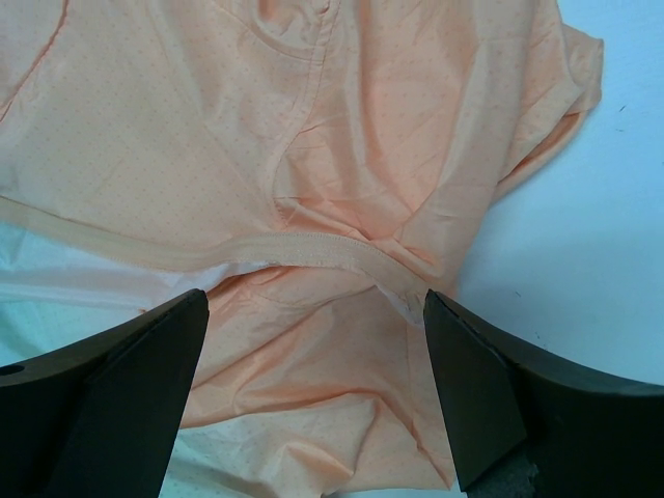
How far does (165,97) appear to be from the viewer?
0.261 metres

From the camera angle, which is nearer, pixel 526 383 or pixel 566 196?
pixel 526 383

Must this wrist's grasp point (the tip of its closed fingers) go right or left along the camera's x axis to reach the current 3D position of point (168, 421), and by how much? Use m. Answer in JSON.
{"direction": "left", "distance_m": 0.041}

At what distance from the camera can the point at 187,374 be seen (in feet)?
0.427

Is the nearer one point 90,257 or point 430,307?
point 430,307

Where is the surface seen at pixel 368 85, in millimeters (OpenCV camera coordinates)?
(19, -89, 212)

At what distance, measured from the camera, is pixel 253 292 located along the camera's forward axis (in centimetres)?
26.1

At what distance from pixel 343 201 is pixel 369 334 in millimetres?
88

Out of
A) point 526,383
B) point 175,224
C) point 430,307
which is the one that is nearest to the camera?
point 526,383

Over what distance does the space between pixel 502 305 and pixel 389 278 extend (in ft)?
0.274

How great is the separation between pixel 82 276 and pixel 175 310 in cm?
22.3

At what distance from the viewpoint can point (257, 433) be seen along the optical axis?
0.266 m

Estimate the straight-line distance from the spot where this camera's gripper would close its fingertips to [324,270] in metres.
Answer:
0.091

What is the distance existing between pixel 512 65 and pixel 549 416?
0.164 meters

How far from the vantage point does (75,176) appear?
0.922 feet

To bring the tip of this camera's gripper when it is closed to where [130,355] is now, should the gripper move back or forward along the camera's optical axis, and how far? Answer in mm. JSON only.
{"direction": "back", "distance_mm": 56}

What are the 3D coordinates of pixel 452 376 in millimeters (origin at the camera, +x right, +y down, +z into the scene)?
(35, 35, 118)

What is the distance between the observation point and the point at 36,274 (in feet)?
1.011

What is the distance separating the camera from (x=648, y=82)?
21.6 centimetres

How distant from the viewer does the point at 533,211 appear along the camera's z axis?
236 millimetres

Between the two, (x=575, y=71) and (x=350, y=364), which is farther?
(x=350, y=364)

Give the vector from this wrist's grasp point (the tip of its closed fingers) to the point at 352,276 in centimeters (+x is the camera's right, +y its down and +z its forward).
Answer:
(1.8, -0.4, 8.6)

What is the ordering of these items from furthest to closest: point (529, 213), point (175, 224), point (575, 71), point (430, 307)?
1. point (175, 224)
2. point (529, 213)
3. point (575, 71)
4. point (430, 307)

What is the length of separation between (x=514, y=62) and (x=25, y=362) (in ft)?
0.671

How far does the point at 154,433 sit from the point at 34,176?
0.263 metres

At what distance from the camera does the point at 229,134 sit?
0.851ft

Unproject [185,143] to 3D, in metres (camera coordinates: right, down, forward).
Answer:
(-0.097, -0.073, 0.266)
